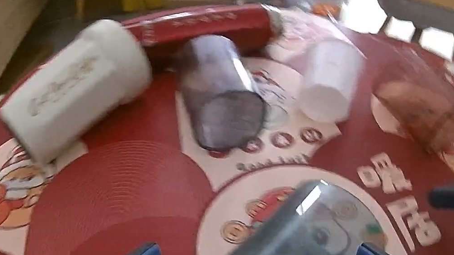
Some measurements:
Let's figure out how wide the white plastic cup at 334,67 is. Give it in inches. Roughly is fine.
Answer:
2 in
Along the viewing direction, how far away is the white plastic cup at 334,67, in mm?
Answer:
289 mm
